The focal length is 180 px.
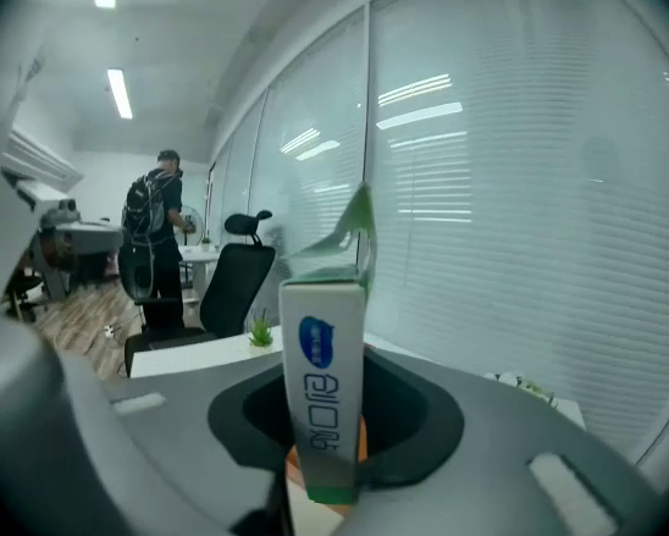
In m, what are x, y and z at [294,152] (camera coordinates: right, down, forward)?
(-0.205, -0.589, 0.829)

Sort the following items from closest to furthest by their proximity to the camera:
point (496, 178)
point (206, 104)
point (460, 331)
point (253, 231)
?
point (496, 178) < point (460, 331) < point (253, 231) < point (206, 104)

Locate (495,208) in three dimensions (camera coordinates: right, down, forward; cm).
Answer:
(35.0, -12.6, 31.2)

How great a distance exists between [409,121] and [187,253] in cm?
210.6

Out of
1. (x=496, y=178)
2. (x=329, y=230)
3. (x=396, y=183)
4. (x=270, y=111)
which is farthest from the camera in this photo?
(x=270, y=111)

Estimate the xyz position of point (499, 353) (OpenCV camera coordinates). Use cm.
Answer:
(38.1, 20.5, 32.1)

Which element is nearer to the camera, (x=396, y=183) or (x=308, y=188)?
(x=396, y=183)

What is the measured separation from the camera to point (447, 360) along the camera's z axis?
419 millimetres

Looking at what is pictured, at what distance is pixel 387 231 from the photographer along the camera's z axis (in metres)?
0.525

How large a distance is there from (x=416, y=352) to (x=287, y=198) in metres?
0.876

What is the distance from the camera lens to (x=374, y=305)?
1.931ft

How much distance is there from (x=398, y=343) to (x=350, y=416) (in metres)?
0.531

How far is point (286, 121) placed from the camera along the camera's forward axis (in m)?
0.878

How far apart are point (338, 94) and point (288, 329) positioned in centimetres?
90.7

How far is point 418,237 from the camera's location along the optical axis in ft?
1.506

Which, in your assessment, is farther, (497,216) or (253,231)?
(253,231)

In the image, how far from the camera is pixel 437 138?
1.229ft

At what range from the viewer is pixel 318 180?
720 millimetres

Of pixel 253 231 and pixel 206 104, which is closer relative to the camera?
pixel 253 231

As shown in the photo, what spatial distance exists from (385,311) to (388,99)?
689mm

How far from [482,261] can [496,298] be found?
0.088 m

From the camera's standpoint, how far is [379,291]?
0.568 metres

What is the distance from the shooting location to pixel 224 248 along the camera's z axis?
1098mm
